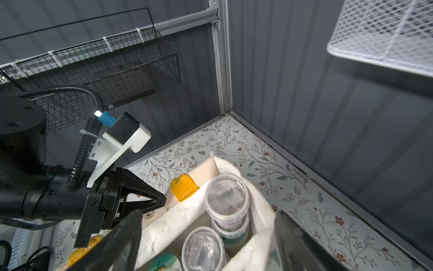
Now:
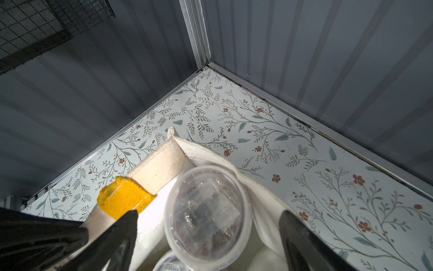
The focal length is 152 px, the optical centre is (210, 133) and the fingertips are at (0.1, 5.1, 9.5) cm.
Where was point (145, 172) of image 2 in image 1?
[196, 173]
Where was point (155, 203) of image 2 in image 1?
[198, 192]
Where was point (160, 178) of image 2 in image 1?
[203, 177]
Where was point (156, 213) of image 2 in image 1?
[198, 198]
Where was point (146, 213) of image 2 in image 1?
[193, 196]
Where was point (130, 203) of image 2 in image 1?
[186, 189]
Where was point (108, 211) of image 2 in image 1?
[174, 192]
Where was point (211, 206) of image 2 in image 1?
[228, 194]
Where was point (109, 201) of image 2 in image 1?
[176, 186]
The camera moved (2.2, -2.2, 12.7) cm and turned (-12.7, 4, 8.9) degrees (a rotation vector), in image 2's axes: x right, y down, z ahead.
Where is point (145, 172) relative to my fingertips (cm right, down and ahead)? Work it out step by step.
In image 1: (196, 173)
Lens distortion: small
Corrected for the turn = (196, 173) rotated by (12.7, -4, -8.9) degrees = (190, 141)
Shift in x = 190 - 145 = 45 px
Pixels from centre = 190 - 210 = -20 px
Depth = (focal length * move right - pixels from centre * move ahead) / shift = (152 * 2.2 - (-20) * 12.7) / 45 = (334.4 - (-254)) / 45 = 588.4 / 45 = 13.1 cm
Right of the camera ≈ -5.6 cm
Down from the camera ≈ 3.2 cm
Offset = (right, down, depth) - fingertips = (-5.6, 3.2, 13.1) - (0.1, 5.1, 9.5) = (-5.7, -1.9, 3.6) cm
Between the fingers? no
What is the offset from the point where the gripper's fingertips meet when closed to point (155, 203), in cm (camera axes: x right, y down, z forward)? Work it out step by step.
In image 1: (198, 192)
Lens distortion: small
Corrected for the turn = (198, 192) rotated by (12.7, -4, -8.9) degrees = (195, 158)
Shift in y = 158 - 203 = -45 px
Pixels from centre = 158 - 133 = 25 px
Depth = (focal length * move down - pixels from centre * move ahead) / shift = (152 * (-2.2) - 25 * 12.7) / (-45) = (-334.4 - 317.5) / (-45) = -651.9 / (-45) = 14.5 cm
Right of the camera ≈ -5.3 cm
Down from the camera ≈ 6.2 cm
Offset = (right, down, depth) - fingertips = (-5.3, 6.2, 14.5) - (0.1, 5.1, 9.5) = (-5.4, 1.1, 5.0) cm
Between the fingers? no
